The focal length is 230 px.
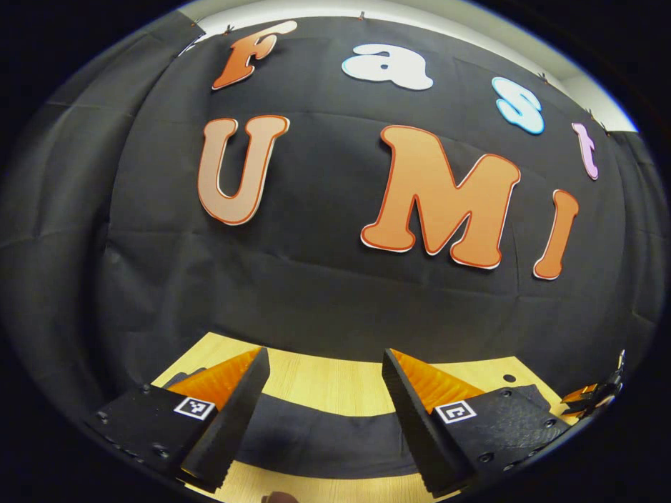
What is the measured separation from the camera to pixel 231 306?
0.635 meters

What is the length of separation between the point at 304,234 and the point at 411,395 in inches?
18.85

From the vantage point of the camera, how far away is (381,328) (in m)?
0.589

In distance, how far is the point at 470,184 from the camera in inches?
17.41

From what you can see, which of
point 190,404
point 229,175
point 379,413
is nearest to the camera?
point 190,404

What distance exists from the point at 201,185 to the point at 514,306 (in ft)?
3.322

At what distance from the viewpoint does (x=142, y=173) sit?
18.44 inches

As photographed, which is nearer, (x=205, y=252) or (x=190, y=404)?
(x=190, y=404)

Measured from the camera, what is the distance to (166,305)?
0.614m

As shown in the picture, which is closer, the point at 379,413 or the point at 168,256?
the point at 379,413

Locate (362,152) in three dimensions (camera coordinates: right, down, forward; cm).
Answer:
(6.2, -25.1, 46.6)

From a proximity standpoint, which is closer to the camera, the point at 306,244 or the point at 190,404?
the point at 190,404

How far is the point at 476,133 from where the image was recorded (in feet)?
1.374

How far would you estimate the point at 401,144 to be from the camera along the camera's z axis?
1.441 feet

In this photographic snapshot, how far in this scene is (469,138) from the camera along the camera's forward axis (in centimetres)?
42.5

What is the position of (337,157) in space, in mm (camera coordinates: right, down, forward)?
(6, -241, 477)

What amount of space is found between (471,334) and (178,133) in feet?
3.730

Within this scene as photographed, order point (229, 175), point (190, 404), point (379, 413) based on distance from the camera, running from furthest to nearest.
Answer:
point (229, 175) > point (379, 413) > point (190, 404)

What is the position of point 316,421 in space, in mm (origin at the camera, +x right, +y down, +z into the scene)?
(-36, 413, 361)

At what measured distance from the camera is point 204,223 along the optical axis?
58.4cm

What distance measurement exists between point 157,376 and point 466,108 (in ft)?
4.567

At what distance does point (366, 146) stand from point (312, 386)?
2.219 feet

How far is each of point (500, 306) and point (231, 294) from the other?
81.0 cm
